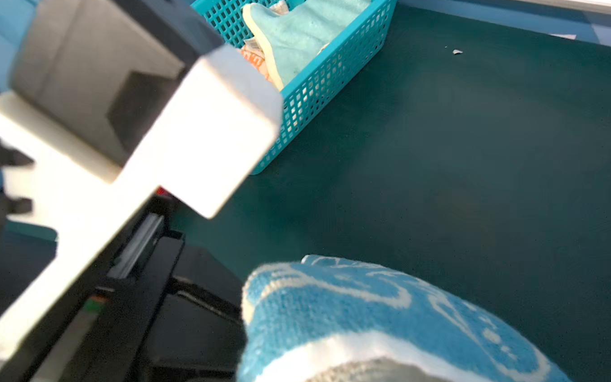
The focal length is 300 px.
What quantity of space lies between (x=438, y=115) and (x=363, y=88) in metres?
0.111

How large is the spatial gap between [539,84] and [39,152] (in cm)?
47.7

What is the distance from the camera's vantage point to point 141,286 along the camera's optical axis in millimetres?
98

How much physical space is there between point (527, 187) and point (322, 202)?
0.713 feet

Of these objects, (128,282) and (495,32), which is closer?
(128,282)

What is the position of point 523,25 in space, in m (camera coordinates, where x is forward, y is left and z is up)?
(0.419, -0.293, 0.209)

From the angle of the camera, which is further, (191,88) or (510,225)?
(510,225)

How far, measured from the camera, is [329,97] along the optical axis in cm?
42.2

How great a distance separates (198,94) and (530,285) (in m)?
0.332

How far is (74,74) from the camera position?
0.062 metres

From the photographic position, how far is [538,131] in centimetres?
35.0

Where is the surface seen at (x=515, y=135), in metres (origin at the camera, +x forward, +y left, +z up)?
(0.354, -0.239, 0.059)

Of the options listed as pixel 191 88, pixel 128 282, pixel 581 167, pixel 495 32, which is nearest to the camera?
pixel 191 88

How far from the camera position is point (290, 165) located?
0.407 metres

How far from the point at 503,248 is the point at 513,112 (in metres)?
0.162

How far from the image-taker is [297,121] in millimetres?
390

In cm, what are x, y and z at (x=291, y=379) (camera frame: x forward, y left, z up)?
(6.7, 0.3, -3.9)

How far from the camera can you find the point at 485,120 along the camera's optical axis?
0.372m

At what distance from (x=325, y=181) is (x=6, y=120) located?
0.333m

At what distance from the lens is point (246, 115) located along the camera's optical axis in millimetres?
63

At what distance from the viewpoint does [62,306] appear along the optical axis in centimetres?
8.6

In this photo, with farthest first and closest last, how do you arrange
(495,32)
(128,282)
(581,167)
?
(495,32), (581,167), (128,282)

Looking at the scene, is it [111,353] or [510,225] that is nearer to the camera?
[111,353]
